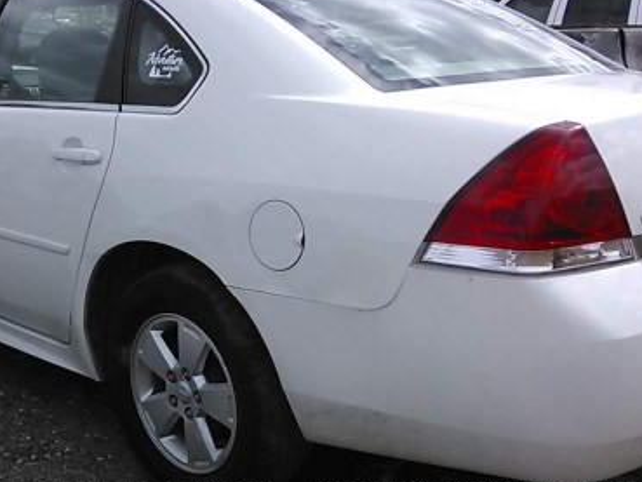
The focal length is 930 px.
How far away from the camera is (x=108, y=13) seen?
2910mm

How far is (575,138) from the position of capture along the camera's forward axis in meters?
2.03

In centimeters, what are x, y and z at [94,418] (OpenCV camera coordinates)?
(-81, 64, 329)

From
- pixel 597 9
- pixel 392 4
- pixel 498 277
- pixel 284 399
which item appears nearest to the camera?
pixel 498 277

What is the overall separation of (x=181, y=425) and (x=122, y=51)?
3.72ft

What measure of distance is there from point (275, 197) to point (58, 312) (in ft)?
3.46

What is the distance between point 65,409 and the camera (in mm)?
3361

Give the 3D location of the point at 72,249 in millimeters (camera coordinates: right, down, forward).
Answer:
(-751, 27, 2788)

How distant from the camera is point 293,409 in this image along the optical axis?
2333 mm

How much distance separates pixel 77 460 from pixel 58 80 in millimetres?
1234

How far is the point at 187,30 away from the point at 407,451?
132 centimetres

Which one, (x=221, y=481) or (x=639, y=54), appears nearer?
(x=221, y=481)

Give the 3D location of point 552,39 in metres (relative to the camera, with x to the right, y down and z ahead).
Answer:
(0.80, -0.70, 3.27)

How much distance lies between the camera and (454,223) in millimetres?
2008

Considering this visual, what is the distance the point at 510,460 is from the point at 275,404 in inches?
24.7

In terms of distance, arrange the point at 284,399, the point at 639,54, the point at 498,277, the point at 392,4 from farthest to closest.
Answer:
1. the point at 639,54
2. the point at 392,4
3. the point at 284,399
4. the point at 498,277

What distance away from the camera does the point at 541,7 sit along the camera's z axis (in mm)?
11169

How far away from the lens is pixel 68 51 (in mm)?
3020

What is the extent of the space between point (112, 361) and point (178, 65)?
35.7 inches

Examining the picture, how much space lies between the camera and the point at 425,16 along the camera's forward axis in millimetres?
2913

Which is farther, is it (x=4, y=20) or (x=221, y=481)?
(x=4, y=20)

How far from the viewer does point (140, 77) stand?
8.97 feet

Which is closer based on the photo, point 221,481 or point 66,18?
point 221,481
